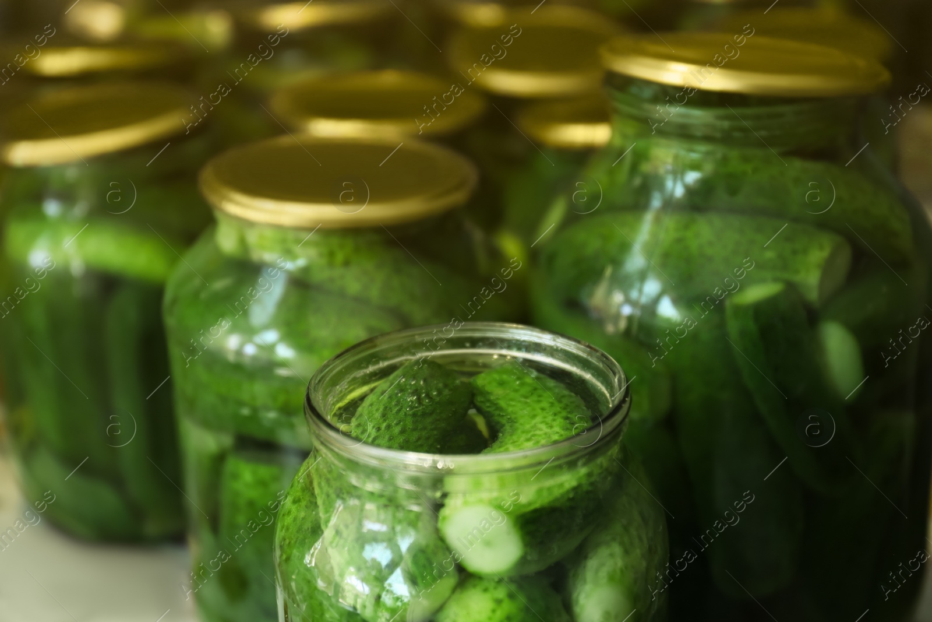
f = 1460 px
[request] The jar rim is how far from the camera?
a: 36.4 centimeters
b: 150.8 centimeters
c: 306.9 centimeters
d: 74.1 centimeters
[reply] a: 36.4 centimeters
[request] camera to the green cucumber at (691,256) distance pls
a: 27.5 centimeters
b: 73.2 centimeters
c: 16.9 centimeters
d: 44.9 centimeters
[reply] d: 44.9 centimeters
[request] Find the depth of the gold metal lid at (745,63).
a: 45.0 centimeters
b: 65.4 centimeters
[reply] a: 45.0 centimeters
